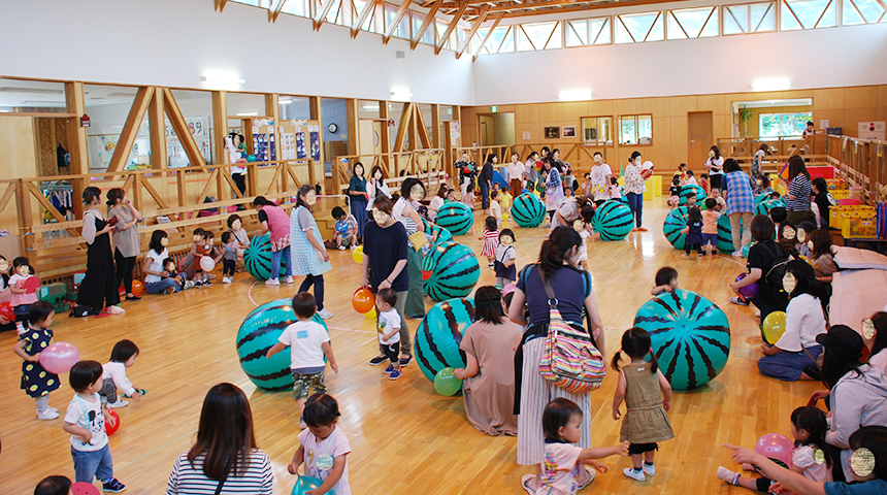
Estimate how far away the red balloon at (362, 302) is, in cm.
697.7
